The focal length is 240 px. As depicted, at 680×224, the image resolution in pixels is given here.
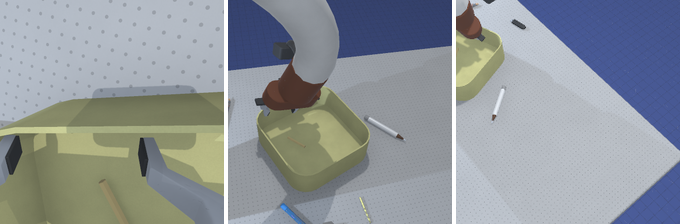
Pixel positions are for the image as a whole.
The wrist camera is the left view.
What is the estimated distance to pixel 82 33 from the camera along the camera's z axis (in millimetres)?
138

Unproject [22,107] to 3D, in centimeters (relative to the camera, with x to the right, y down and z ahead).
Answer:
(-6.2, -0.3, 16.3)

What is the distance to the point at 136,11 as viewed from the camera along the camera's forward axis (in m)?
0.127

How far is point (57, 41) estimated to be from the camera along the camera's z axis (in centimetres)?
14.4

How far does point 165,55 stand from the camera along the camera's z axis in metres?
0.129

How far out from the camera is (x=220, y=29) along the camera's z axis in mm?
119

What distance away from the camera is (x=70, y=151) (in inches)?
6.20

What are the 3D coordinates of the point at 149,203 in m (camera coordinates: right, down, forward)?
(0.024, 0.057, 0.151)

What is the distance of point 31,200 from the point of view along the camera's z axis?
162 mm

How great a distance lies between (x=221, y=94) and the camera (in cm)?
11.8

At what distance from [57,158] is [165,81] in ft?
0.290

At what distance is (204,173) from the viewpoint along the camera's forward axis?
136 mm

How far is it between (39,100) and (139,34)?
77mm

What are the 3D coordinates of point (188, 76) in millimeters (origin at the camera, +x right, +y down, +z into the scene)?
(41, -19, 129)
